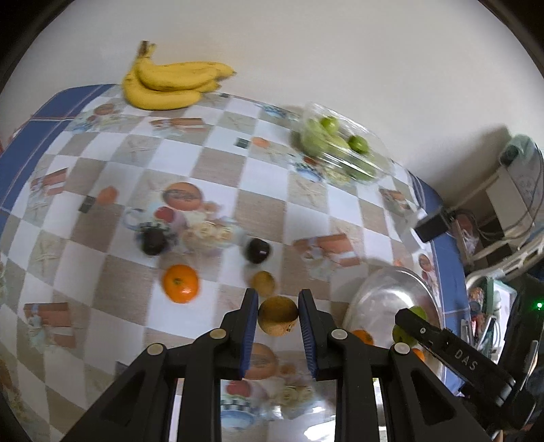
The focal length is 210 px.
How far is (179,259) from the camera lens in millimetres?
202

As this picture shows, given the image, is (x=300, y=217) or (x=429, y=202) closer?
(x=300, y=217)

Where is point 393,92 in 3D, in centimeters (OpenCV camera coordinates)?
(25.5, -32.0, 31.6)

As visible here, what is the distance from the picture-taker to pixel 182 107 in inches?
11.85

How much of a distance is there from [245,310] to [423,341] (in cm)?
14.8

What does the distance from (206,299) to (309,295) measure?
0.410ft

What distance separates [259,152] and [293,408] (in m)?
0.34

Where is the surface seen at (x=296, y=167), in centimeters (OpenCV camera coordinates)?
(3.3, -11.4, 31.6)

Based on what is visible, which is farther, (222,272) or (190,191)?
(190,191)

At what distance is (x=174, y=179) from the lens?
0.774 feet

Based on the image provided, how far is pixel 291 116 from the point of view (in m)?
0.39

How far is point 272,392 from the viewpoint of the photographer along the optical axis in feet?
0.57

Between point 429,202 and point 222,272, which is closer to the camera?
point 222,272

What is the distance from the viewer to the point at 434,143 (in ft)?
1.29

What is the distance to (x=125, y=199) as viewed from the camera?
7.96 inches

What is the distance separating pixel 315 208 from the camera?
0.29 m

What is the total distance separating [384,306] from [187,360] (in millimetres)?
279
